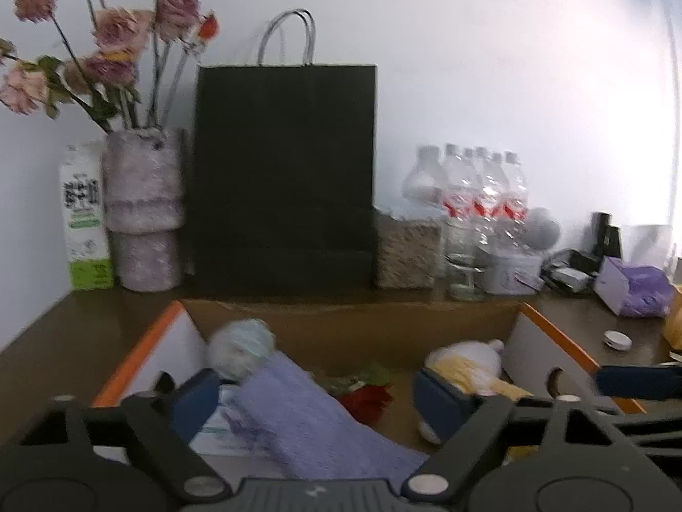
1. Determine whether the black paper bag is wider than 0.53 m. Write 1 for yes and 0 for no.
0
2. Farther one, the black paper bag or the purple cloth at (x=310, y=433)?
the black paper bag
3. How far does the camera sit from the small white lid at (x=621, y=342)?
0.380 m
